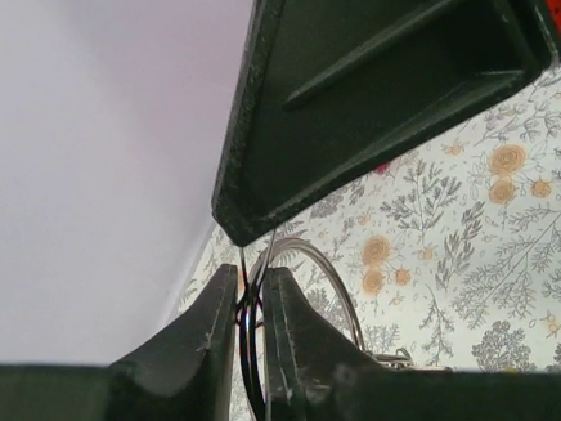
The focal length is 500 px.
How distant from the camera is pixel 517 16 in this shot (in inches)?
4.21

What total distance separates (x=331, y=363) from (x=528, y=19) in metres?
0.082

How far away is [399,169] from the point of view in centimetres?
66.3

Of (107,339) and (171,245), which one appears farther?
(171,245)

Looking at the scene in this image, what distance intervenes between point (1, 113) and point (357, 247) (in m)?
0.504

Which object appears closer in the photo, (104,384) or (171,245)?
(104,384)

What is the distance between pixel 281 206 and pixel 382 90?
37mm

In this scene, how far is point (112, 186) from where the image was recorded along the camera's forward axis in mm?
769

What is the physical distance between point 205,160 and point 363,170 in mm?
778

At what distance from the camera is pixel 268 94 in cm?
11.7

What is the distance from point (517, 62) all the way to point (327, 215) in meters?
0.600

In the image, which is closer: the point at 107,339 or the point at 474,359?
the point at 474,359

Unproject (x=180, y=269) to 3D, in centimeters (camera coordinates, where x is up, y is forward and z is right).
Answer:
(-10.3, 86.6, -17.4)

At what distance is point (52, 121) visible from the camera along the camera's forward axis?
697 mm

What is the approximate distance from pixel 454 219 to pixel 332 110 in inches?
19.44

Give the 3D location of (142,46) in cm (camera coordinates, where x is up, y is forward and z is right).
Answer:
(25.8, 78.0, -21.9)

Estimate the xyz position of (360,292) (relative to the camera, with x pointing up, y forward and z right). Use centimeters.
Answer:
(-10.0, 61.4, 9.7)

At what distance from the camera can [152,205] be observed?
820 millimetres

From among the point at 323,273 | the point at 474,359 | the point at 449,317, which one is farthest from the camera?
the point at 323,273

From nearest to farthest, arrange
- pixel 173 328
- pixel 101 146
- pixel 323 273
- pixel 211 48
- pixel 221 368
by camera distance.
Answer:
pixel 221 368
pixel 173 328
pixel 323 273
pixel 101 146
pixel 211 48

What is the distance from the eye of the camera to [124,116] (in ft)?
2.529

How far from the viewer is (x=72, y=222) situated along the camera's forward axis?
73.1 cm

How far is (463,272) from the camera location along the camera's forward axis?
1.775ft
